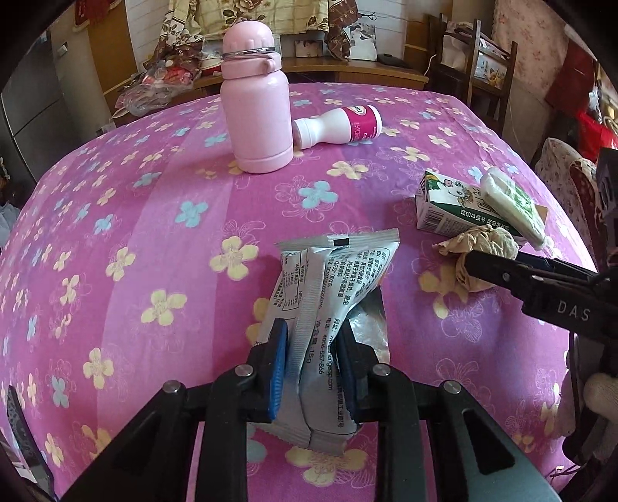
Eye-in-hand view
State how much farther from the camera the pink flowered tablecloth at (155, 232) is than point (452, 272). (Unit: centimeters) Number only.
3.3

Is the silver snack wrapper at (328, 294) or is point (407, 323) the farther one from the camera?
point (407, 323)

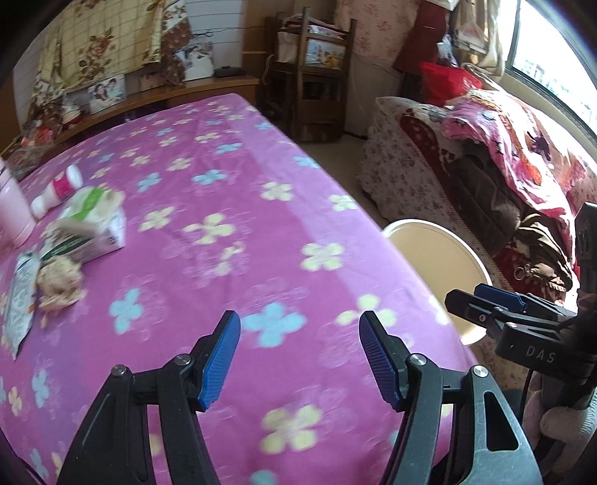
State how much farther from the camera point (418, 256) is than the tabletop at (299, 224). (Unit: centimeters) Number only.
22.5

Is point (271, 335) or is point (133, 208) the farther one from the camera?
point (133, 208)

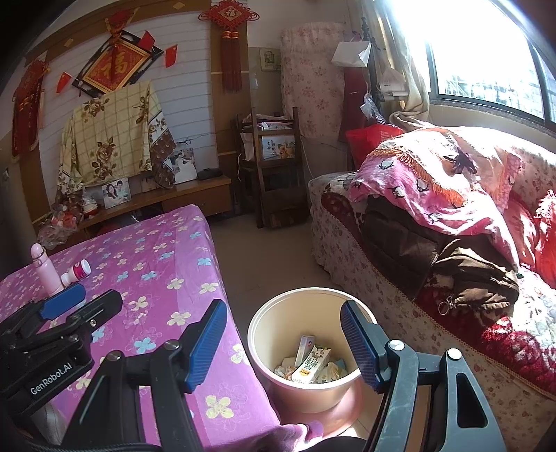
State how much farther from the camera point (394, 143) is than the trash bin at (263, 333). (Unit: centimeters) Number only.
14.2

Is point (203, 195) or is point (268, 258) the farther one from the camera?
point (203, 195)

